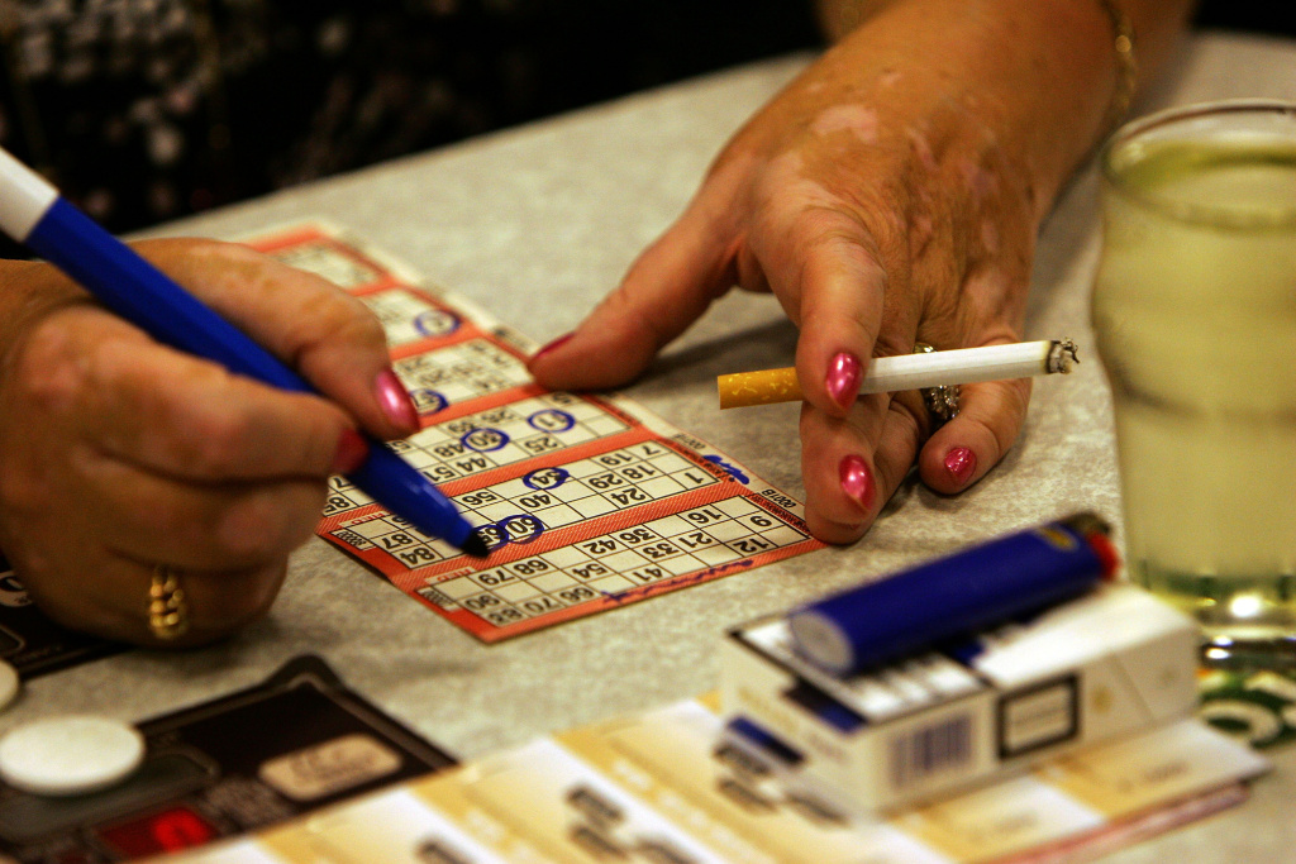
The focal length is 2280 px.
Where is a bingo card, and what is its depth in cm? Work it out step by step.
Position in the image: (533, 473)
Edges: (253, 244), (715, 578)
Size in the image = √((715 − 253)² + (578 − 244)²) = 570 px
True size ≈ 13.3 cm
Distance from the camera = focal length × true size / size in the image = 2280 × 13.3 / 570 = 53.2 cm
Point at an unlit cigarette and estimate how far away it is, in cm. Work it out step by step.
Position in the image: (914, 371)
Edges: (722, 391), (1075, 353)
Size in the image = √((1075 − 722)² + (391 − 353)²) = 355 px
True size ≈ 8.0 cm
Distance from the camera = focal length × true size / size in the image = 2280 × 8.0 / 355 = 51.4 cm
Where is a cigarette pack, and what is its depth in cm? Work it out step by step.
Position in the image: (963, 697)
Edges: (734, 733), (1196, 658)
Size in the image = √((1196 − 734)² + (733 − 658)²) = 468 px
True size ≈ 8.5 cm
Distance from the camera = focal length × true size / size in the image = 2280 × 8.5 / 468 = 41.4 cm
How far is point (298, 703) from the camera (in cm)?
45.3
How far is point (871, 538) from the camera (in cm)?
50.9
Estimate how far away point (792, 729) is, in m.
0.412
